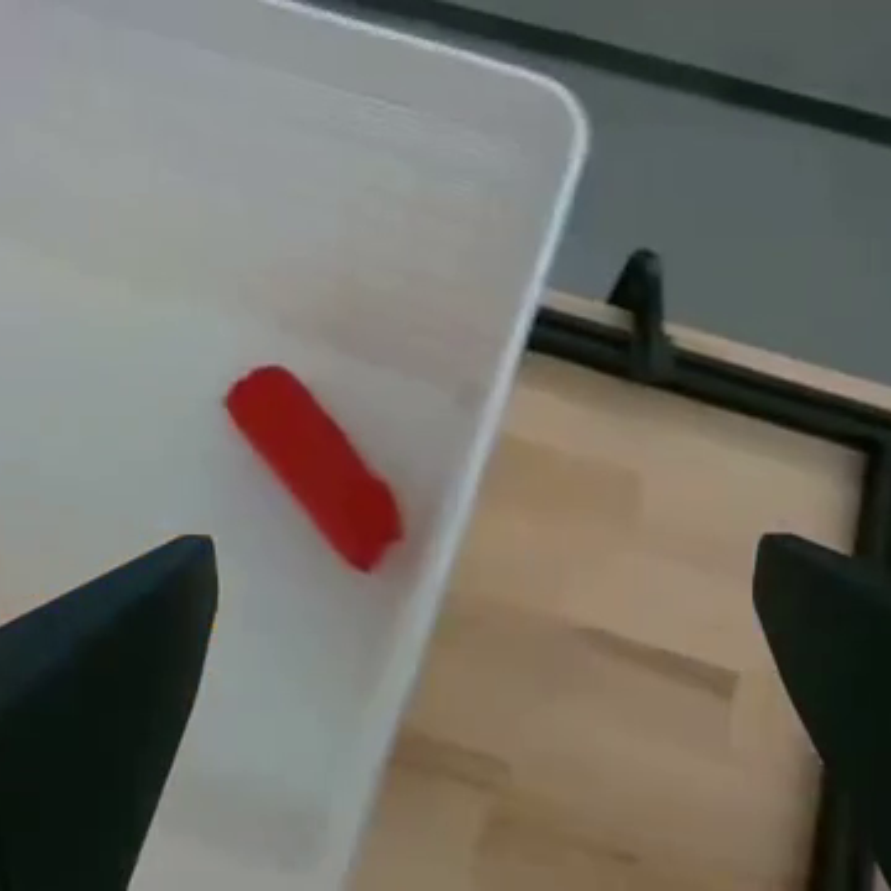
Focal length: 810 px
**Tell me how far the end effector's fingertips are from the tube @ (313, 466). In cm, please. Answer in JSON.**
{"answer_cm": 29.5}

